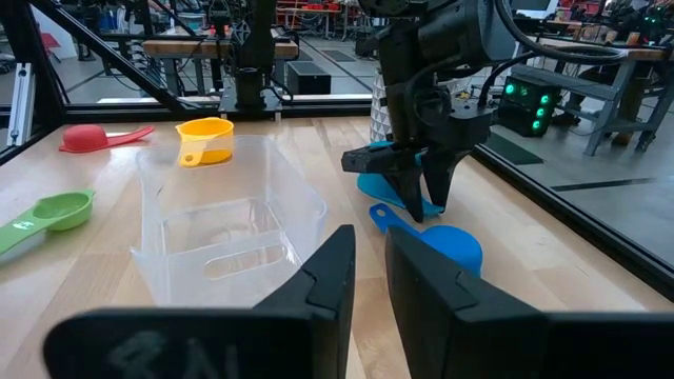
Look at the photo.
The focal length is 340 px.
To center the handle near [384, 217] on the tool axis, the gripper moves 0.04 m right and 0.11 m down.
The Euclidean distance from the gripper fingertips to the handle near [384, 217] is 0.28 m.
